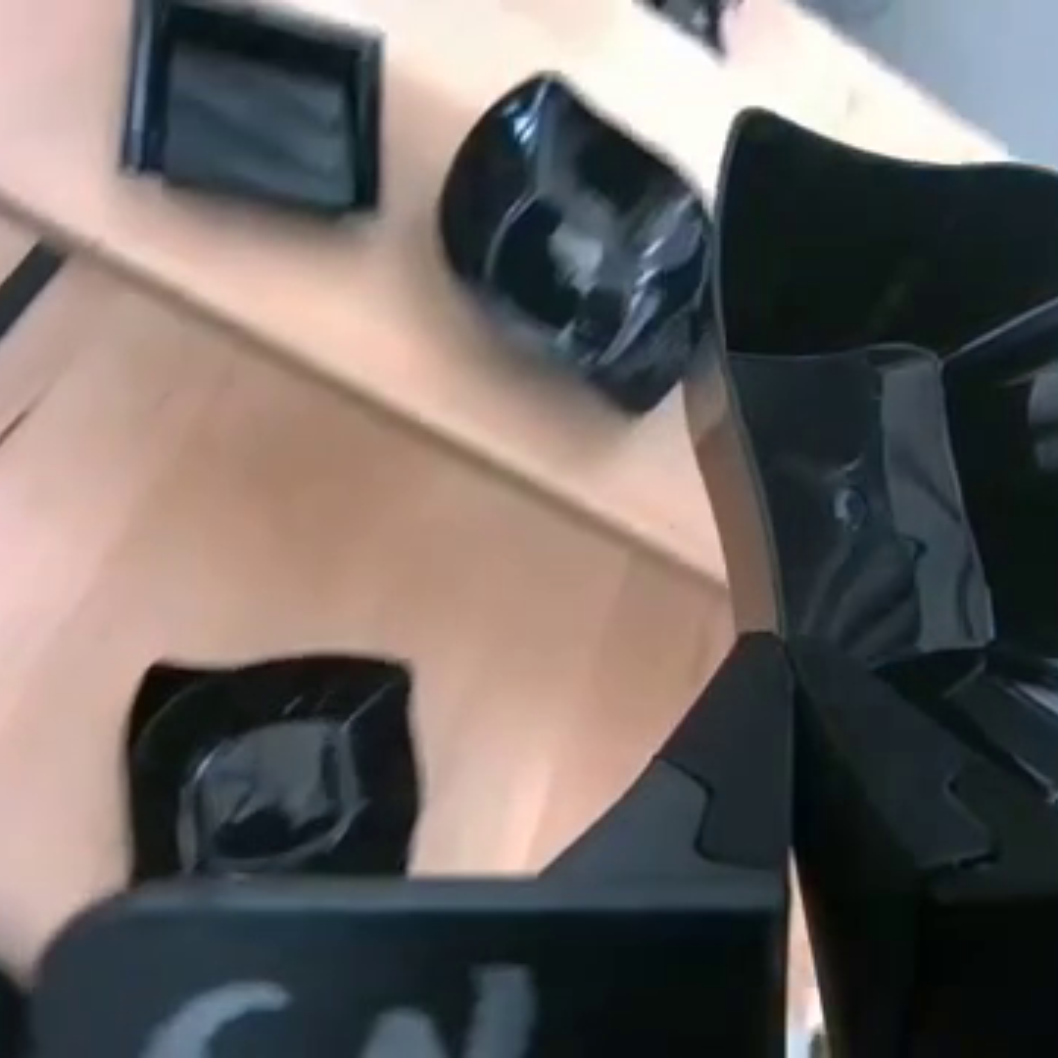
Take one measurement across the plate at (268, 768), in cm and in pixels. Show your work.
Real span ≈ 8.7 cm
Edge pixels: (130, 773), (412, 763)
Apparent span = √((412 − 130)² + (773 − 763)²) = 282 px
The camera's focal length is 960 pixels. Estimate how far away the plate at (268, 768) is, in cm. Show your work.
Depth = focal length × real span ÷ apparent span = 960 × 8.7 ÷ 282 = 29.6 cm
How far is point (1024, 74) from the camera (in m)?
2.223
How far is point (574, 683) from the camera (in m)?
0.412
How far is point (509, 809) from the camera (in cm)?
38.2
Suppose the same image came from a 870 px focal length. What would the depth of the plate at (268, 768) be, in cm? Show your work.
Depth = focal length × real span ÷ apparent span = 870 × 8.7 ÷ 282 = 26.8 cm
